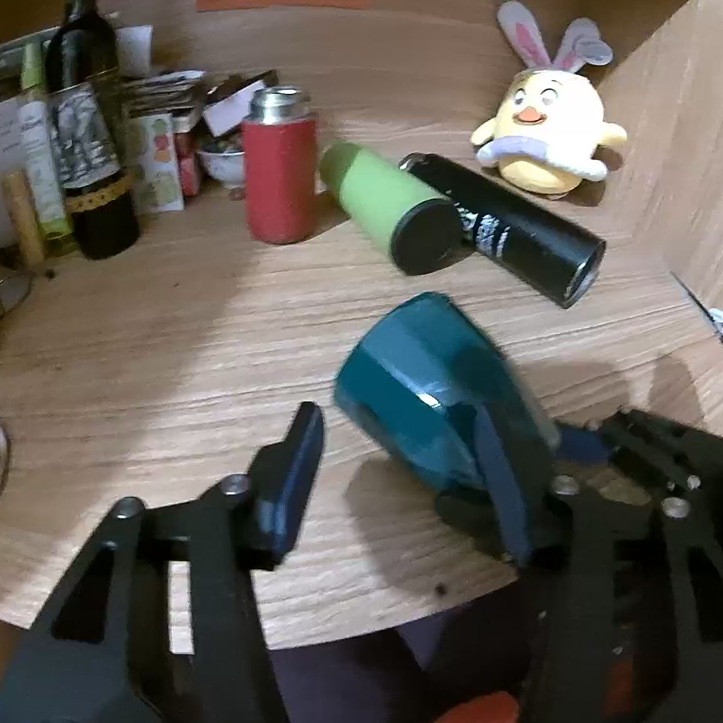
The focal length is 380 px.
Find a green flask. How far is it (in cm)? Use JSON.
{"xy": [389, 210], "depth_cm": 27.6}
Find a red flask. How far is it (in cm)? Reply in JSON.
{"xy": [279, 191], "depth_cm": 28.3}
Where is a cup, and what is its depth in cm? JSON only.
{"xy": [433, 398], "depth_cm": 14.2}
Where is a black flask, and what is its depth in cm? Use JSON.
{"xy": [514, 229], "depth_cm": 28.9}
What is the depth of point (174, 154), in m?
0.309
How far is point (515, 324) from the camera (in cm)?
27.5
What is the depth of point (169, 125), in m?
0.285
